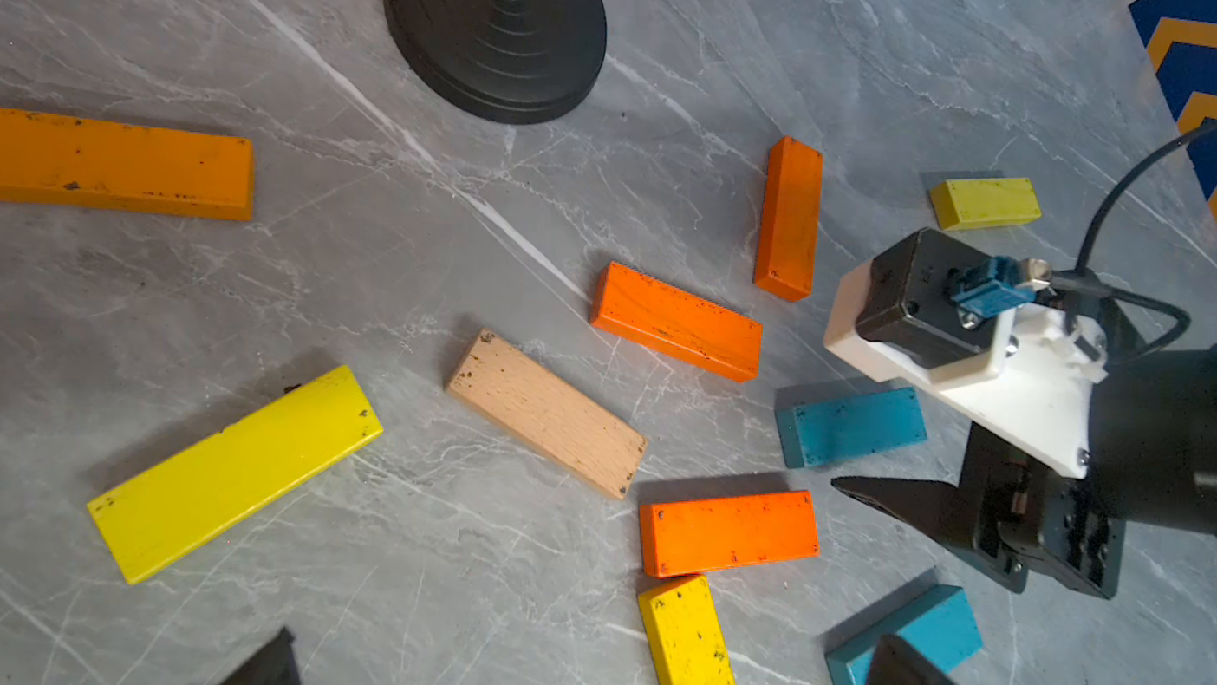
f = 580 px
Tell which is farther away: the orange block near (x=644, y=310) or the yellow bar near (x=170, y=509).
The orange block.

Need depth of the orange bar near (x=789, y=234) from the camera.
32.8 centimeters.

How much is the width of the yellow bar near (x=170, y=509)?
2.9 centimeters.

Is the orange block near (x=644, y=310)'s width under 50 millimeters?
Yes.

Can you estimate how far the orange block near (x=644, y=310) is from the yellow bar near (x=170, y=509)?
19.9 centimeters.

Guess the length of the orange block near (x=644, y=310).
9.2 centimeters.

